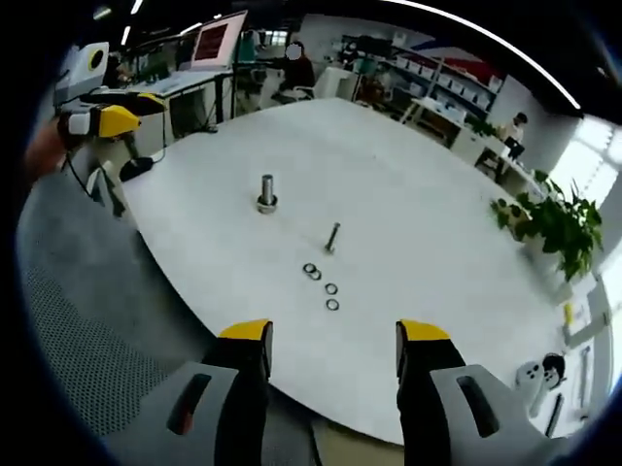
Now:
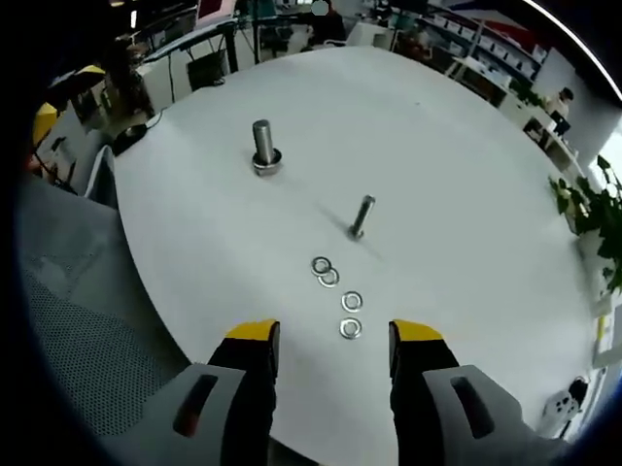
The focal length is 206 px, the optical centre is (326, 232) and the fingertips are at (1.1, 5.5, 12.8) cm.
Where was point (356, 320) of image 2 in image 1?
[335, 300]
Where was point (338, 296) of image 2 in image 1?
[321, 286]
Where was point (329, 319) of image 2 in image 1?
[317, 300]
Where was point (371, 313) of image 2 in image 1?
[347, 299]
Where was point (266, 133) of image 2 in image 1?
[270, 183]
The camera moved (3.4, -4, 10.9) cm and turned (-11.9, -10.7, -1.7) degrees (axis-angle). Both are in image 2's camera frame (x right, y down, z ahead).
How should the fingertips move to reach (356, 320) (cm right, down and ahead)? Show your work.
Match in image 1: (335, 300)
Lens distortion: small
With the camera's turn undone = (335, 300) rotated by (11.9, 10.7, 1.7) degrees = (372, 257)
Disparity in y = 257 - 320 = -63 px
Pixels from centre = 257 - 232 = 25 px
Depth = (focal length · move down - pixels from centre · move ahead) / disparity = (206 · (-4) - 25 · 10.9) / (-63) = (-824 - 272.5) / (-63) = -1096.5 / (-63) = 17.4 cm
Right of the camera ≈ 2.8 cm
Down from the camera ≈ 8.1 cm
Offset = (right, down, depth) - fingertips = (2.8, 8.1, 17.4) - (1.1, 5.5, 12.8) = (1.7, 2.6, 4.6) cm
Would the fingertips close on that exact spot? no
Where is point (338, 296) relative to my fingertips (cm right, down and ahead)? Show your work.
Match in image 1: (321, 286)
Lens distortion: small
With the camera's turn undone = (321, 286) rotated by (11.9, 10.7, 1.7) degrees = (358, 243)
Disparity in y = 243 - 296 = -53 px
Pixels from centre = 243 - 232 = 11 px
Depth = (focal length · move down - pixels from centre · move ahead) / disparity = (206 · (-4) - 11 · 10.9) / (-53) = (-824 - 119.9) / (-53) = -943.9 / (-53) = 17.8 cm
Right of the camera ≈ 1.1 cm
Down from the camera ≈ 5.7 cm
Offset = (right, down, depth) - fingertips = (1.1, 5.7, 17.8) - (1.1, 5.5, 12.8) = (0.0, 0.2, 5.0) cm
Would the fingertips close on that exact spot? no
